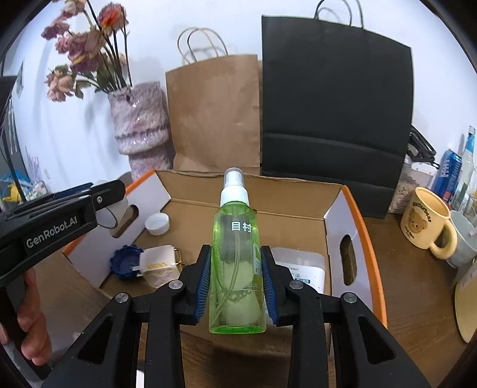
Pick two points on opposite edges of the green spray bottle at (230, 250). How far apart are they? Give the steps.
Real size ≈ 2.8 cm
Opposite edges: (212, 252), (260, 249)
Size in pixels = √((260 − 212)² + (252 − 249)²) = 48 px
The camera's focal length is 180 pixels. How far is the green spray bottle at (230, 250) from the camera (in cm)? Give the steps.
Depth = focal length × real size ÷ size in pixels = 180 × 2.8 ÷ 48 = 10.5 cm
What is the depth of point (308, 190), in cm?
25.6
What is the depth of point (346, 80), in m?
0.181
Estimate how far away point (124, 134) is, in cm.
30.5
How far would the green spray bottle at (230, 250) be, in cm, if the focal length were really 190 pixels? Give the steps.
Depth = focal length × real size ÷ size in pixels = 190 × 2.8 ÷ 48 = 11.1 cm
